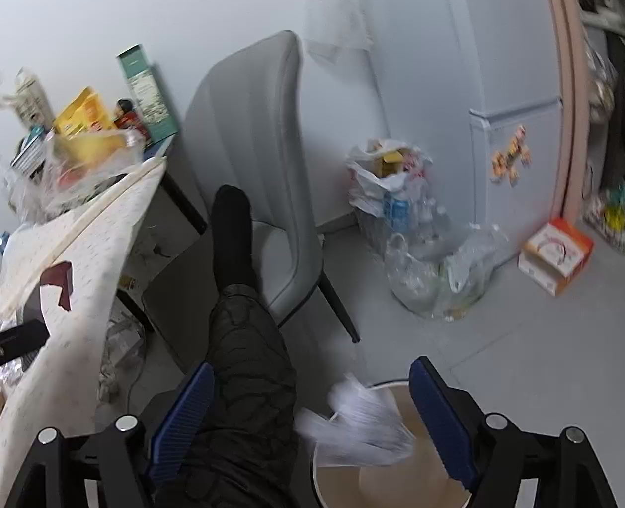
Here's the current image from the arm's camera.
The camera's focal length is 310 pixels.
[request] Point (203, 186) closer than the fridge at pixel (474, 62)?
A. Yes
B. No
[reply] B. No
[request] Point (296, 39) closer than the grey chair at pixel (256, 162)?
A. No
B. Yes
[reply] B. Yes
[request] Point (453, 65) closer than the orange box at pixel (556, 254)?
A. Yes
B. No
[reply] A. Yes
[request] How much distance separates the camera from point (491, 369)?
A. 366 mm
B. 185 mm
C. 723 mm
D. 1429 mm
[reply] C. 723 mm
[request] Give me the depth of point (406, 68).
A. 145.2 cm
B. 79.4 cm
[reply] B. 79.4 cm
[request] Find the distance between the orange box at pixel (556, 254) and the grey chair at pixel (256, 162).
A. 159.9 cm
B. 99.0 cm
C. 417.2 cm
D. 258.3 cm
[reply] B. 99.0 cm
